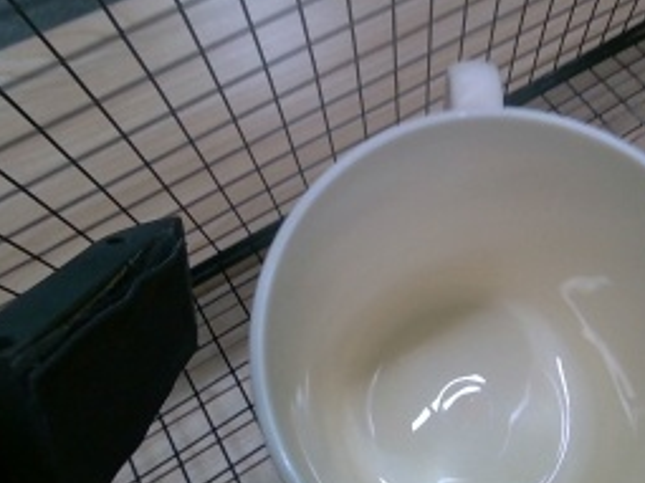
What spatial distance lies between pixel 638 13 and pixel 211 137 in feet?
0.66

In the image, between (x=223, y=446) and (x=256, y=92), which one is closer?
(x=223, y=446)

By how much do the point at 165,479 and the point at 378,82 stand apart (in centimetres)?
17.3

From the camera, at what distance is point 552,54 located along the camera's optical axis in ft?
0.76

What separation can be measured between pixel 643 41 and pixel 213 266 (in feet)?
0.69

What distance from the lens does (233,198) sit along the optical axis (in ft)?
0.74

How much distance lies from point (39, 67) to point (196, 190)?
107 millimetres

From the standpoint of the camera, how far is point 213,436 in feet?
0.62

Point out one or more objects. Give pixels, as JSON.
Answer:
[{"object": "white ceramic mug", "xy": [517, 330]}]

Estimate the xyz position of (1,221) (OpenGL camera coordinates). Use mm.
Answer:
(-125, 8, -237)

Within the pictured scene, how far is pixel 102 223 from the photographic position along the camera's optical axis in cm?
22.8

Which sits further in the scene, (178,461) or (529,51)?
(529,51)

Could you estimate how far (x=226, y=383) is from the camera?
0.20m

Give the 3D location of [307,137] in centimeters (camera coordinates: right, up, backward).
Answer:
(-0.6, 4.3, -23.2)

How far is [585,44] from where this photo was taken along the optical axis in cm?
23.1

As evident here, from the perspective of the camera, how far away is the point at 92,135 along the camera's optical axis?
0.809ft

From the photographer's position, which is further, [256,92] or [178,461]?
[256,92]

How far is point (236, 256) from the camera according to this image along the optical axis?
21.1cm
